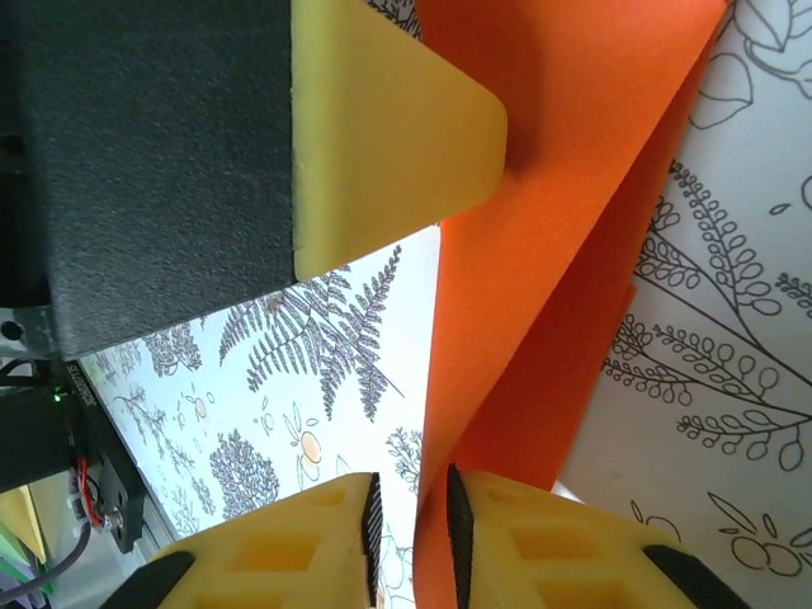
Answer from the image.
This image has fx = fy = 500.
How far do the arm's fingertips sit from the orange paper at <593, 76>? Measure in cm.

About 7.8 centimeters.

